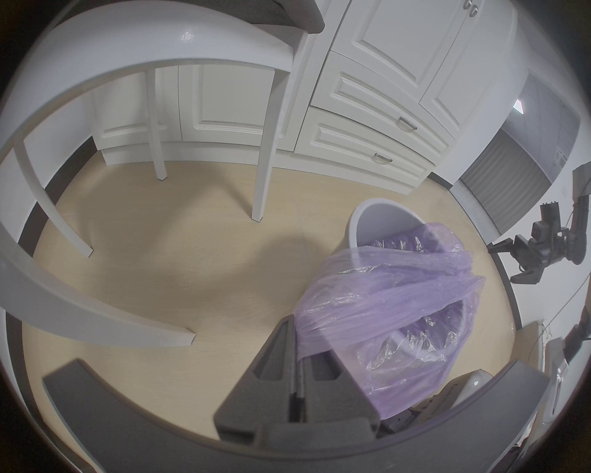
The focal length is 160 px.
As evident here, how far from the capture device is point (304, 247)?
43.4cm

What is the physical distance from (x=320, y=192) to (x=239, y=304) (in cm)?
47.8

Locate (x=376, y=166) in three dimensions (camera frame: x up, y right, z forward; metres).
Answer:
(0.333, 0.379, 0.658)

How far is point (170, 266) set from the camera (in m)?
0.299

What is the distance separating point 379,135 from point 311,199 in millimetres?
389

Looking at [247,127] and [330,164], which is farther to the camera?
[330,164]

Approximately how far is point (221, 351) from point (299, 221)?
1.263 feet

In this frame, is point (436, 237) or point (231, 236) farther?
point (231, 236)

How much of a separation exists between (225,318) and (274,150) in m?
0.341

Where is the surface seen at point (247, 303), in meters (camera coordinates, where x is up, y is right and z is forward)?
(-0.137, -0.099, 0.311)

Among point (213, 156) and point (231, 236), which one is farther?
point (213, 156)

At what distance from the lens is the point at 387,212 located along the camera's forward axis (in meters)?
0.242

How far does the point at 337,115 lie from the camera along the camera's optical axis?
44.8 cm

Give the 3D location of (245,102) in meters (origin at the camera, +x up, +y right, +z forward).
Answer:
(0.404, -0.151, 0.377)

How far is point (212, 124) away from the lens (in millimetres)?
410

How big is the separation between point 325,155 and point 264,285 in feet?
1.741

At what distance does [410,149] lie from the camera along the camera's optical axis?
1.894 feet

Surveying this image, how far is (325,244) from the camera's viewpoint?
1.505ft

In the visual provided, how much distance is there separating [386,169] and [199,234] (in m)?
0.817

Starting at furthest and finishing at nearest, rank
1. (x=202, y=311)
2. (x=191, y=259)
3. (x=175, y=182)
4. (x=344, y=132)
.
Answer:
(x=344, y=132), (x=175, y=182), (x=191, y=259), (x=202, y=311)

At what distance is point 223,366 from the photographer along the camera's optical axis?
0.228 meters

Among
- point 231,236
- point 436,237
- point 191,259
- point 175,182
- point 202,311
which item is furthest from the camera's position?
point 175,182

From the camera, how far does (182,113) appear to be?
347 millimetres
